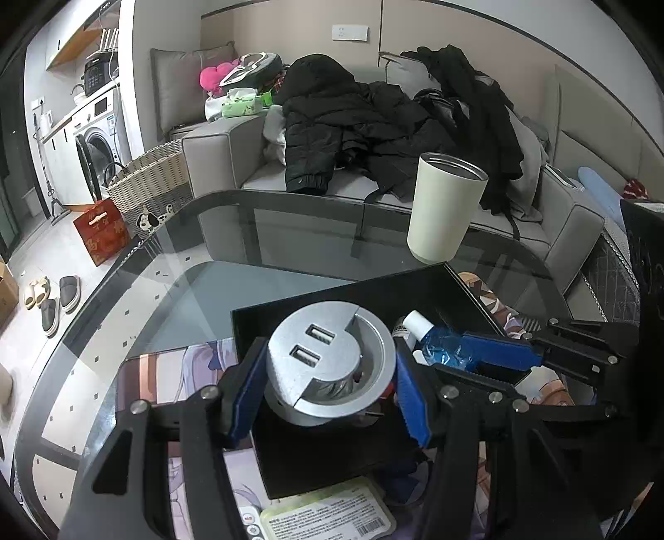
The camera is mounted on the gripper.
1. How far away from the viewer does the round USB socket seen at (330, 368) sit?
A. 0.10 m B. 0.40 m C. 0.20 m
A
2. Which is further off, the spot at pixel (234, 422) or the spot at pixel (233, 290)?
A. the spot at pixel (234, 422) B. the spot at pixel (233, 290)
B
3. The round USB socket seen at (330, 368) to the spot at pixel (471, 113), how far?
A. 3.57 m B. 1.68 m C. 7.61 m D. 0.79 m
D
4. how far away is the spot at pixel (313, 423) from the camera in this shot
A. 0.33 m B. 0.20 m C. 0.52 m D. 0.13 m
D
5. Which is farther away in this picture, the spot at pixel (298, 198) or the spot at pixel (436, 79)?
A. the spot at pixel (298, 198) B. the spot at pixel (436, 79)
B
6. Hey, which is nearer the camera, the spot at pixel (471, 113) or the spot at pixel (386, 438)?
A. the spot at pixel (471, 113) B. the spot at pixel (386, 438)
B
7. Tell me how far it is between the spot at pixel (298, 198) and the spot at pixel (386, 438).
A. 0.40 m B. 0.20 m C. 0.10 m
A
